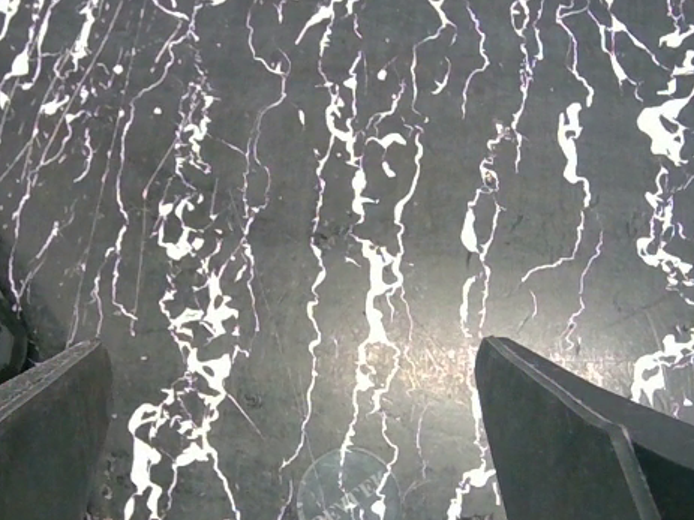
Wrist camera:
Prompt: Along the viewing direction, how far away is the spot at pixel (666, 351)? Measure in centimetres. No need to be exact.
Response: I'd say 37 centimetres.

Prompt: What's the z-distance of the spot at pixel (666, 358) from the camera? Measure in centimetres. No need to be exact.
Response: 37 centimetres or so.

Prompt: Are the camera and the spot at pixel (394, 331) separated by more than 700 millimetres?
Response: No.

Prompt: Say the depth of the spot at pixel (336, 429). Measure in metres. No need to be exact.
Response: Somewhere near 0.37 metres.

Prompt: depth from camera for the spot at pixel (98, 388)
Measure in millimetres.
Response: Depth: 135 millimetres.

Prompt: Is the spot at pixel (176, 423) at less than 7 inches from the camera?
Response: No.

